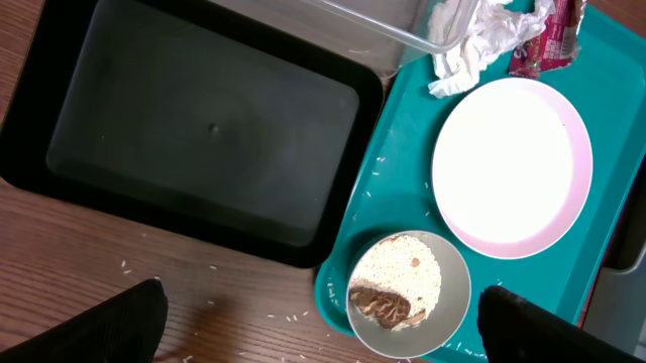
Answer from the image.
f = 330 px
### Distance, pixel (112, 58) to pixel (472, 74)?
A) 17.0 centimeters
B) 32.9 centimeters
B

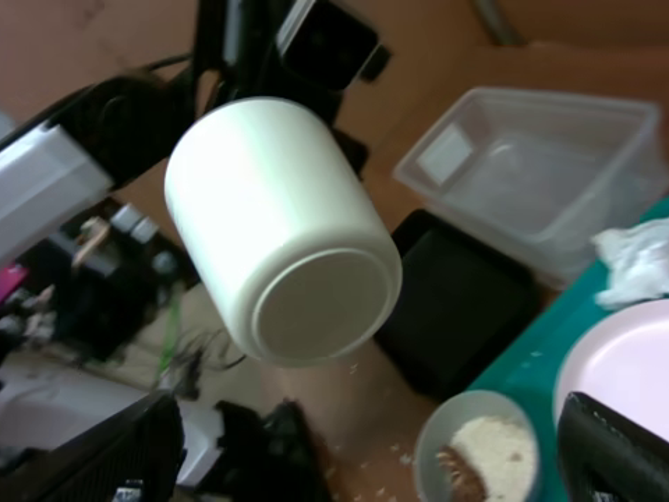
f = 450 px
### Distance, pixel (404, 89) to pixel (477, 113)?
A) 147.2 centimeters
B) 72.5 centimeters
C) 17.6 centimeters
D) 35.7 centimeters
D

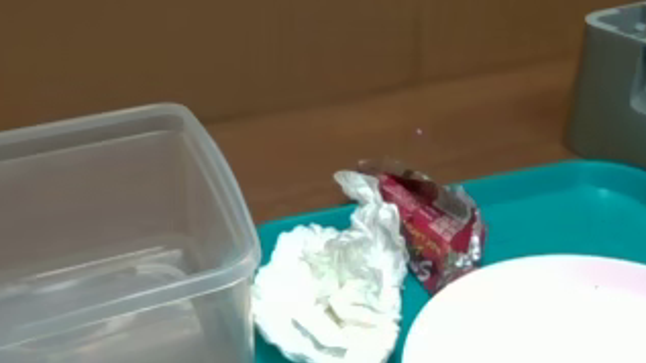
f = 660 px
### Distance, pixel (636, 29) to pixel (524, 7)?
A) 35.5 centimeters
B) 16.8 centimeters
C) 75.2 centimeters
B

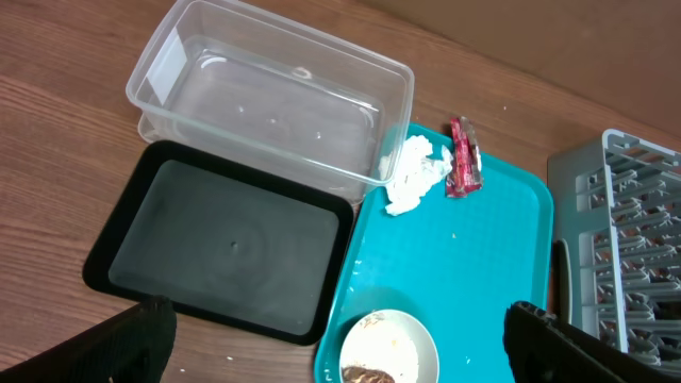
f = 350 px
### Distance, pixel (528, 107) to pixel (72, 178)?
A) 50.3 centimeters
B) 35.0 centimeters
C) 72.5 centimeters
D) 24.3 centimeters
C

